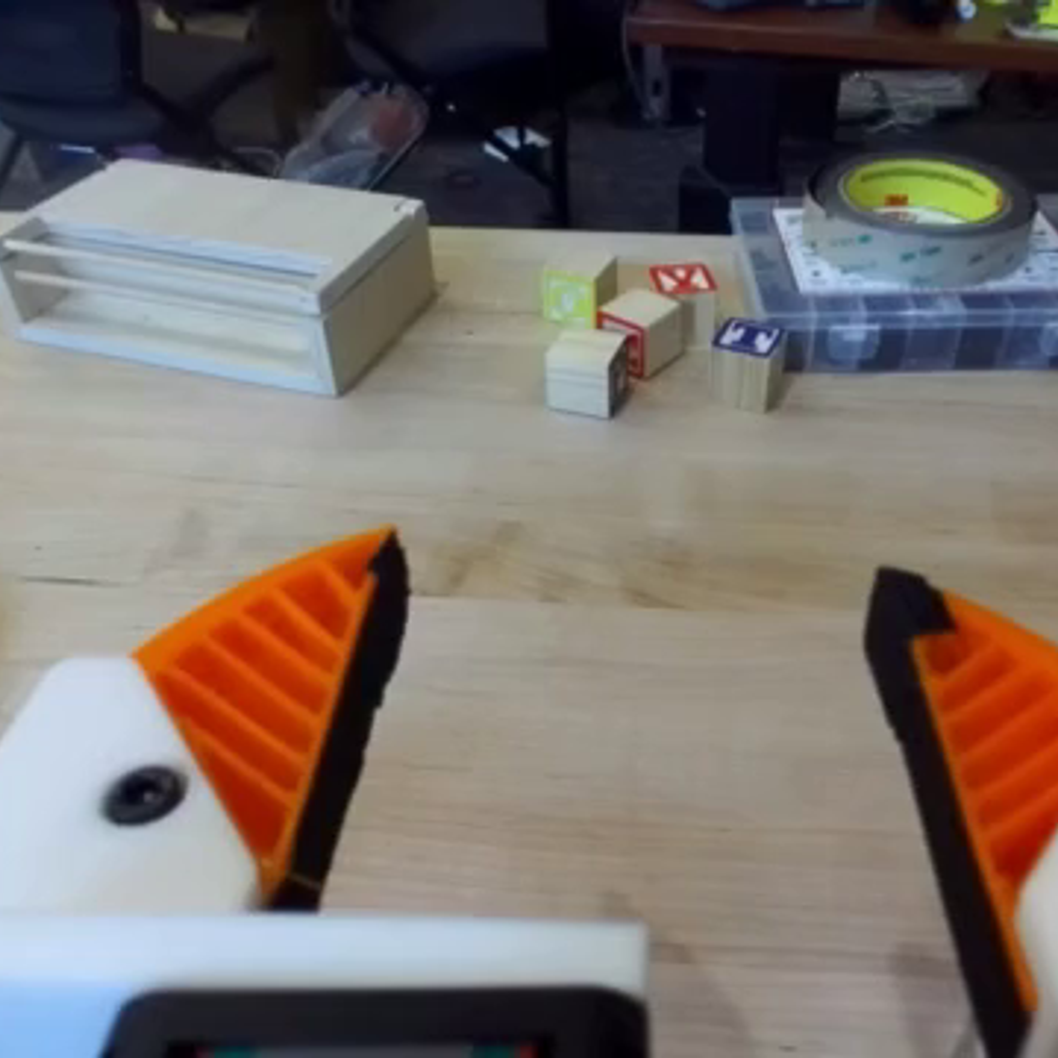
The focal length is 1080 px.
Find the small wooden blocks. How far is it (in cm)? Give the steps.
Pixel: (645, 330)
Edge pixels: (632, 291), (672, 363)
Size in the image = √((672 − 632)² + (363 − 291)²) = 82 px
Actual size ≈ 3.9 cm
Distance = focal length × actual size ÷ size in the image = 1080 × 3.9 ÷ 82 = 51.4 cm
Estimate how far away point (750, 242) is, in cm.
56.2
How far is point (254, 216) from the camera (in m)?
0.54
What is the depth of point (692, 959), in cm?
29.7
